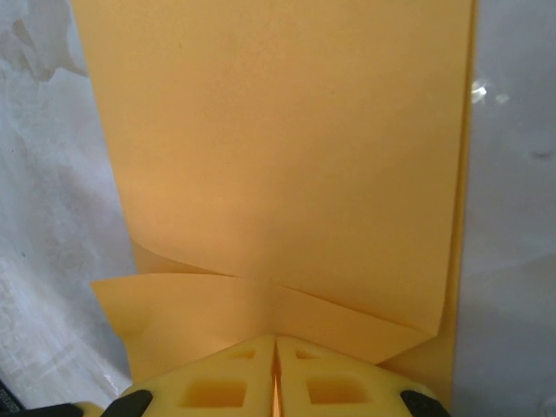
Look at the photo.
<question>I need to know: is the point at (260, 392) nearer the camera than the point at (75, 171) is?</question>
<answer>Yes</answer>
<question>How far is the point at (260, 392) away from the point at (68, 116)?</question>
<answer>10.8 centimetres</answer>
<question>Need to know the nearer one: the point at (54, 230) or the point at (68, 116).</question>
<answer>The point at (68, 116)</answer>
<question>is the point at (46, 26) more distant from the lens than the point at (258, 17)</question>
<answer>Yes</answer>
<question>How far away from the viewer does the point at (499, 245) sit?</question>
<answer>5.5 centimetres</answer>
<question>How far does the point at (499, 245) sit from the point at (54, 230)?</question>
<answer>16.5 centimetres</answer>
